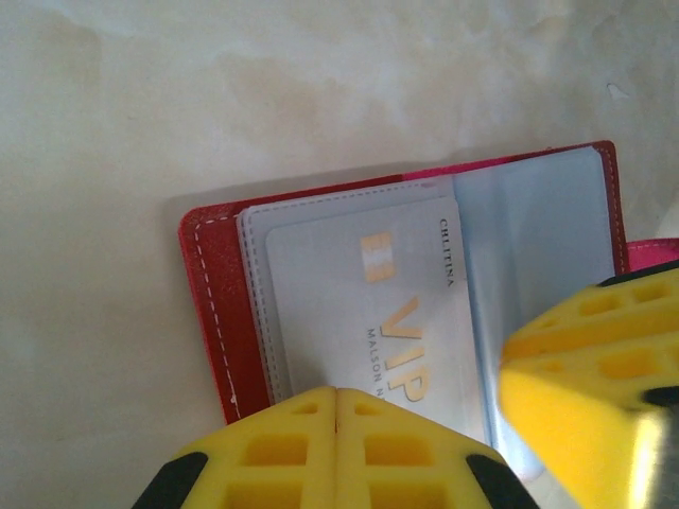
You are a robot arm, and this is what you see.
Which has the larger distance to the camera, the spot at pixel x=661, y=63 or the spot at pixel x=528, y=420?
spot at pixel x=661, y=63

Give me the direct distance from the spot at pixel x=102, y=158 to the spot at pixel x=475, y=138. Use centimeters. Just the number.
10.4

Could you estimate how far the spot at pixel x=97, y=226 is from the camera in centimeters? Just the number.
8.1

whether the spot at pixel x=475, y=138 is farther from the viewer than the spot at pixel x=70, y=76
Yes.

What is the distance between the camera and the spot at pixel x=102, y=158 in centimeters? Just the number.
8.1

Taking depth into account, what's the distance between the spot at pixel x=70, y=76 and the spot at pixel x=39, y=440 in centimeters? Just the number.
6.8

